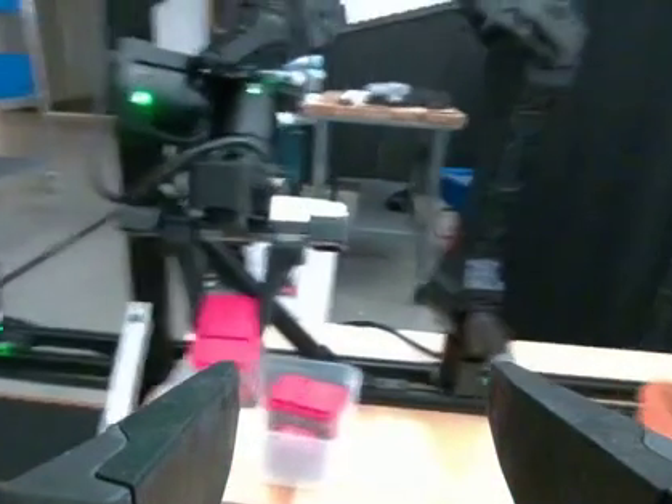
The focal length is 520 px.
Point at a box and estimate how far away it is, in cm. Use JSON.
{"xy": [302, 451], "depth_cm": 45.9}
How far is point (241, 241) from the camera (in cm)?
41.6
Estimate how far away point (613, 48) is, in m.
1.144
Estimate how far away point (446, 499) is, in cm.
47.8
